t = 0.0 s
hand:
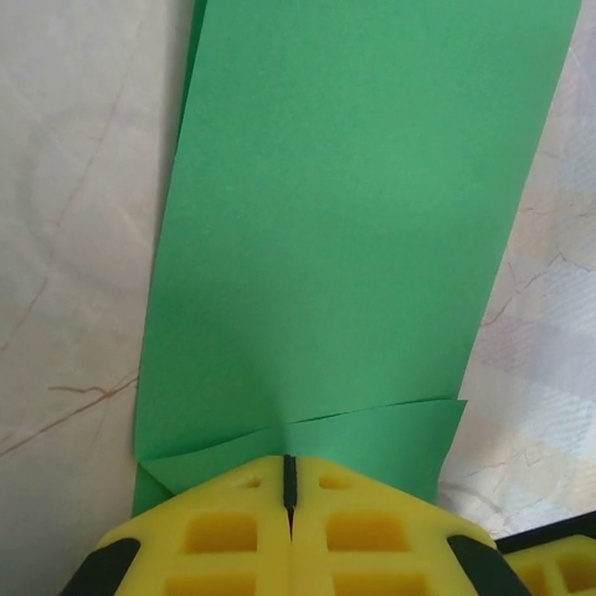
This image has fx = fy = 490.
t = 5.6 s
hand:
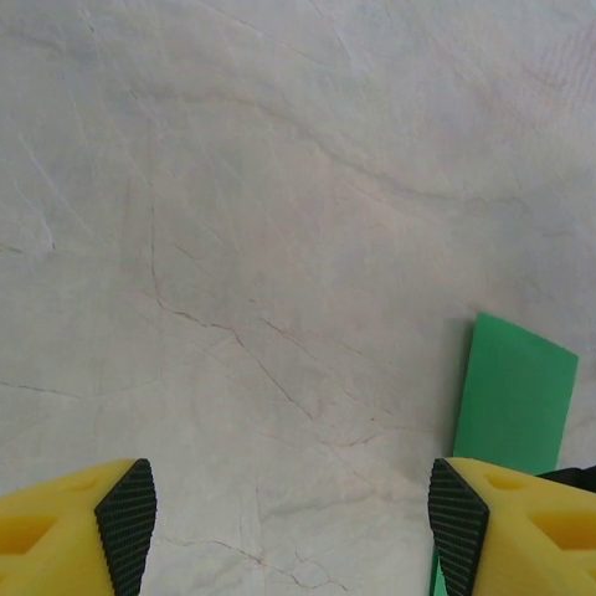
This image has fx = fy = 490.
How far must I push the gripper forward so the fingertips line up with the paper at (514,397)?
18.7 cm
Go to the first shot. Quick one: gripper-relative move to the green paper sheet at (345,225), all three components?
right by 1.0 cm, up by 4.5 cm, forward by 1.8 cm
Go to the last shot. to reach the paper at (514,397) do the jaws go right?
yep
